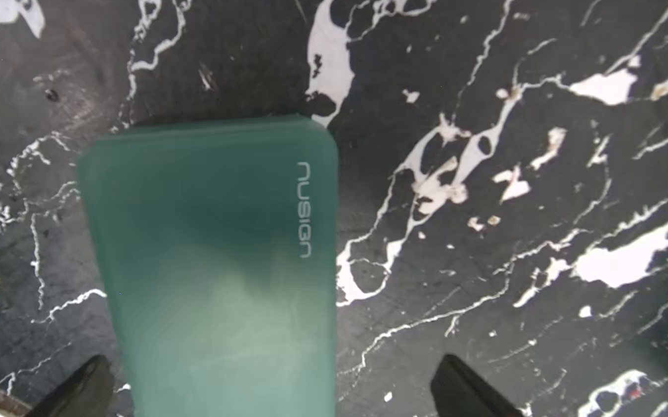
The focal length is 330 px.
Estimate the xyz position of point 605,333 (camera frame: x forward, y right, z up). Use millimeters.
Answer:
(182, 122, -53)

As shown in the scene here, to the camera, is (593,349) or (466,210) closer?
(466,210)

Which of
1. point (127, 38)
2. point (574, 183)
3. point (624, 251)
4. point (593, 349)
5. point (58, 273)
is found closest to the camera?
point (127, 38)

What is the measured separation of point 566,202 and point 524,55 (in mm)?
59

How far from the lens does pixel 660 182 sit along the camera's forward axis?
0.505 ft

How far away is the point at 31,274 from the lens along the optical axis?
10.2 cm

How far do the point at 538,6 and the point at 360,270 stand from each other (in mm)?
101

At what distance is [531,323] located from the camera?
16.9 centimetres

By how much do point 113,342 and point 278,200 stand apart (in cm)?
9.4

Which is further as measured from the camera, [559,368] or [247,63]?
[559,368]

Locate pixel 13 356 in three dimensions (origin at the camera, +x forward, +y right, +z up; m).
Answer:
(0.112, -0.124, -0.055)

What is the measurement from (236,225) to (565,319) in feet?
0.521

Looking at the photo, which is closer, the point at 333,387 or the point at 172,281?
the point at 172,281

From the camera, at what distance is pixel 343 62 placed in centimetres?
10.4

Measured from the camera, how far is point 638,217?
0.520ft

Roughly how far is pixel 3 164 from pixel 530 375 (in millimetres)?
233

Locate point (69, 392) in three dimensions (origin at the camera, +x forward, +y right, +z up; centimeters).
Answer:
(7.4, -6.5, -4.3)

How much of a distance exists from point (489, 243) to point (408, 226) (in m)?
0.036

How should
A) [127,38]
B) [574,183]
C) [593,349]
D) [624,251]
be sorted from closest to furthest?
1. [127,38]
2. [574,183]
3. [624,251]
4. [593,349]

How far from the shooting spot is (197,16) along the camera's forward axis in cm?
8.7

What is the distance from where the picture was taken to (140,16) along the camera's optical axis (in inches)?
3.28

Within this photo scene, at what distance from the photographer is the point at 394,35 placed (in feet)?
0.344

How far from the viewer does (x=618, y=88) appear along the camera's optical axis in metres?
0.133
